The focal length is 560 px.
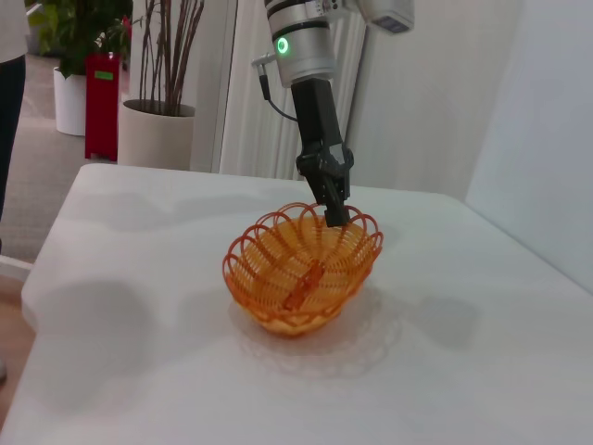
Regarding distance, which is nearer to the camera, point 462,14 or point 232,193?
point 232,193

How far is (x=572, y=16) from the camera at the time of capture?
29.68 inches

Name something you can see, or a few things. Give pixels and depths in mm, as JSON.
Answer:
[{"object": "red bin", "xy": [102, 102], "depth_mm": 3301}]

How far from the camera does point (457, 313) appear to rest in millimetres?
566

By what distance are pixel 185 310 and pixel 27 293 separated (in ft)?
0.435

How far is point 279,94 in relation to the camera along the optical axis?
5.839 ft

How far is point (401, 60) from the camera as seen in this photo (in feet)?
5.138

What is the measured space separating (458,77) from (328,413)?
105.4 cm

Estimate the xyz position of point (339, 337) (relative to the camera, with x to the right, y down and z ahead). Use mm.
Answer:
(32, 99, 487)

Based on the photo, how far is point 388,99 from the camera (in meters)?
1.636

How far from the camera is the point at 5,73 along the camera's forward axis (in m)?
1.156

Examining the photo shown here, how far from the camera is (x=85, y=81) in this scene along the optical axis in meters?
3.482

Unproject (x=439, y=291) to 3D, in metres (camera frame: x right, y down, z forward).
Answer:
(0.148, 0.073, 0.607)

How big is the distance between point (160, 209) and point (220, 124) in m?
1.241

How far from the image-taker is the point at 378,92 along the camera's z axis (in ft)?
5.629

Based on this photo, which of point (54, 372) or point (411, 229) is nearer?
point (54, 372)

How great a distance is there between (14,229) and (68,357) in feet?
7.051

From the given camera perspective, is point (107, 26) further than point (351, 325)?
Yes
